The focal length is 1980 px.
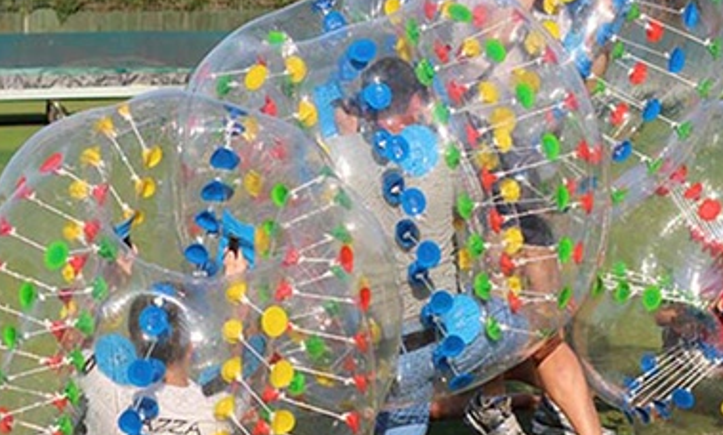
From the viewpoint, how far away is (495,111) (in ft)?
19.3

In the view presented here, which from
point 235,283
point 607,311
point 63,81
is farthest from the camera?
point 63,81

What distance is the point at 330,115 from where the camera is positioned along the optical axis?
5.85m

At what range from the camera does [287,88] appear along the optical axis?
5.89 metres

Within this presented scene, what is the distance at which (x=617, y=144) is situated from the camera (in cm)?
661

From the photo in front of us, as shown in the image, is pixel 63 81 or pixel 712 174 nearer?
pixel 712 174

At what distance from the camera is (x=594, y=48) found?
6.56m

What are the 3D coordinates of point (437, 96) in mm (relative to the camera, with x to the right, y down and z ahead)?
(225, -357, 5865)

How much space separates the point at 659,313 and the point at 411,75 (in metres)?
1.47

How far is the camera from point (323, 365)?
536cm

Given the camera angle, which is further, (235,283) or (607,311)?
(607,311)

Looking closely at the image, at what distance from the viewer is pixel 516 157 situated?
5.89 meters

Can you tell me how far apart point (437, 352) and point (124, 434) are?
3.56 ft

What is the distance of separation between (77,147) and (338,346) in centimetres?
94

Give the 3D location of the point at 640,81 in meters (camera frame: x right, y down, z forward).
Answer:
(0.93, -0.45, 6.62)

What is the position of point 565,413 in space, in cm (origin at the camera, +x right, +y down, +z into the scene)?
(68, 65, 658)

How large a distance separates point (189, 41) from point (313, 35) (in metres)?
20.3

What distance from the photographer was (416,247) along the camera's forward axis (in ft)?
19.1

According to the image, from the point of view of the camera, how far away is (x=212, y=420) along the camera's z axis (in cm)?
530

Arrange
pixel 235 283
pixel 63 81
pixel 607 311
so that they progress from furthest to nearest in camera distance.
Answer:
pixel 63 81, pixel 607 311, pixel 235 283

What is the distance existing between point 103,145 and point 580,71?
1.76m

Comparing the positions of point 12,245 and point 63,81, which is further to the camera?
point 63,81

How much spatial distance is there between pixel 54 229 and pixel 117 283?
0.23 metres
